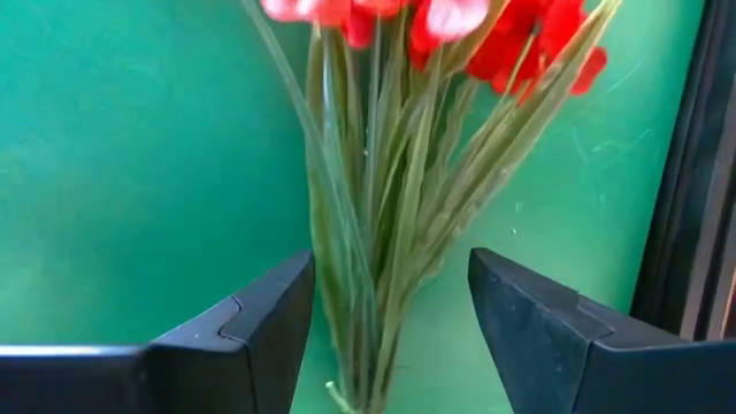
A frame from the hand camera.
What's the camera depth reading for the red flowers at (391, 230)?
The range from the camera to the red flowers at (391, 230) is 4.2 in.
How far off is the spot at (672, 82) from whoever took this picture?
The range from the camera to the spot at (672, 82) is 5.8 in.
From the camera's point of view, is the spot at (713, 61) or the spot at (477, 66) farther away?
Between the spot at (477, 66) and the spot at (713, 61), the more distant from the lens is the spot at (713, 61).
Check whether the distance from the camera to the spot at (152, 105) exceeds 3 in. Answer yes or no.
yes
I need to know: is the spot at (700, 331) over 7.7 in from the camera? Answer yes or no.
no
please estimate depth for the spot at (291, 86)
The distance between the lens and the spot at (291, 86) is 4.5 in.
